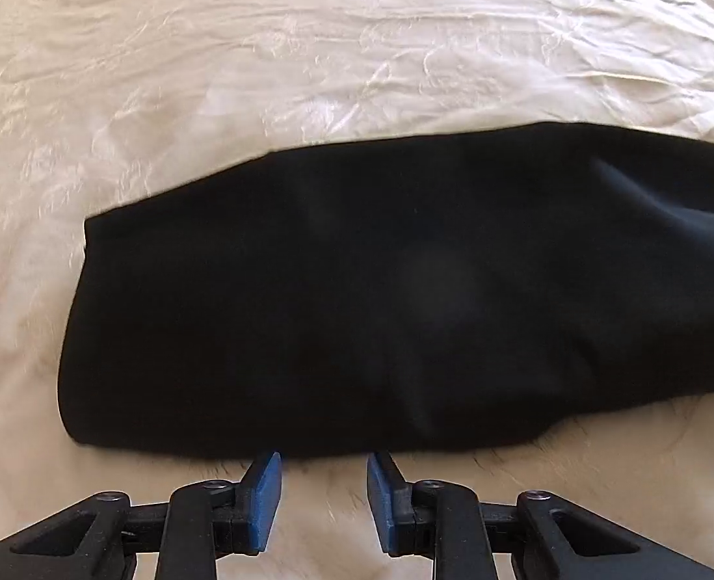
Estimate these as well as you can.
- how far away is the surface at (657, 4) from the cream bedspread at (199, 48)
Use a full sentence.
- From the cream bedspread at (199, 48) to the surface at (657, 4) it is 48.9 cm.
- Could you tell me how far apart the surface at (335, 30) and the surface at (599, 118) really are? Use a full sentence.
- In the real scene, the surface at (335, 30) and the surface at (599, 118) are separated by 21.9 cm, point to point.
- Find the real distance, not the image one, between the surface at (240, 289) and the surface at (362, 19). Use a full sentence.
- The distance from the surface at (240, 289) to the surface at (362, 19) is 28.6 cm.
